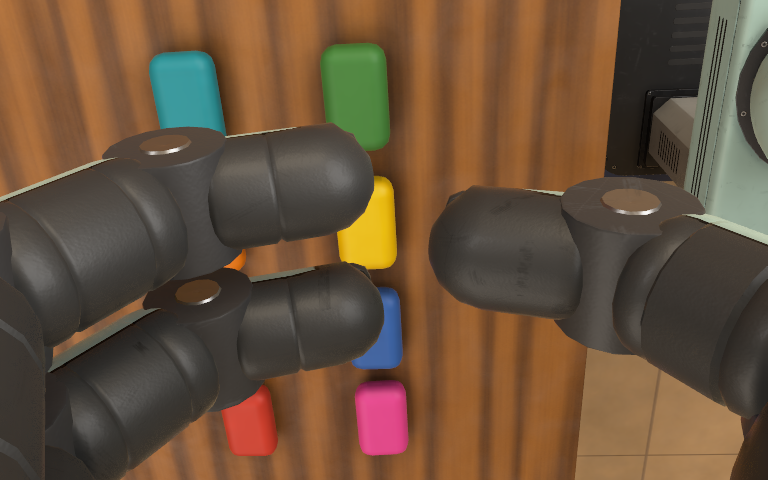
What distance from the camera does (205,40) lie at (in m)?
0.638

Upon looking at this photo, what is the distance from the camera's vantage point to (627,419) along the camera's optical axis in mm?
1829

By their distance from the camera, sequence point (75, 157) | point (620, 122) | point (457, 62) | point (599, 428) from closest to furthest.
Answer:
1. point (457, 62)
2. point (75, 157)
3. point (620, 122)
4. point (599, 428)

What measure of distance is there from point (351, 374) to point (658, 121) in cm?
68.7

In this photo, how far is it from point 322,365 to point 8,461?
0.259ft

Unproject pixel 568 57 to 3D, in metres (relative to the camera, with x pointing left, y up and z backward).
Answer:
(-0.170, 0.168, -0.631)

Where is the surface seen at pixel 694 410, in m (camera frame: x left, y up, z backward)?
(-0.817, -0.448, -1.805)

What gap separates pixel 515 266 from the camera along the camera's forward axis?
12.0 cm

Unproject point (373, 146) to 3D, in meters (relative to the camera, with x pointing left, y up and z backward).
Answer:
(0.010, 0.088, -0.644)

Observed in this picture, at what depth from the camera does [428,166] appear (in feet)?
2.252

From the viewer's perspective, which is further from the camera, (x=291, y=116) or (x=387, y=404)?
(x=387, y=404)

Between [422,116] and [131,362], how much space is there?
570 millimetres

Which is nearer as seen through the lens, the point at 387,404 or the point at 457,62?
the point at 457,62

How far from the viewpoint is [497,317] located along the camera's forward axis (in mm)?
767

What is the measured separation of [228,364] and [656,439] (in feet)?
6.423

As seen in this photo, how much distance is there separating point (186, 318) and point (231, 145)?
33mm

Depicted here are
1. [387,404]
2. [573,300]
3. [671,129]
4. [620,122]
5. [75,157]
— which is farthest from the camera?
[620,122]

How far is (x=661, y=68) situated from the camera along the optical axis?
1.143 m

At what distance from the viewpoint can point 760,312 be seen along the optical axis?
0.094 meters

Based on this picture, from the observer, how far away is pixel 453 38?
0.627 m

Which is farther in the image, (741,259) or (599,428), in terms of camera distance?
(599,428)

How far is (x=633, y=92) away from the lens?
3.817ft

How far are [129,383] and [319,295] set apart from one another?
0.125 feet
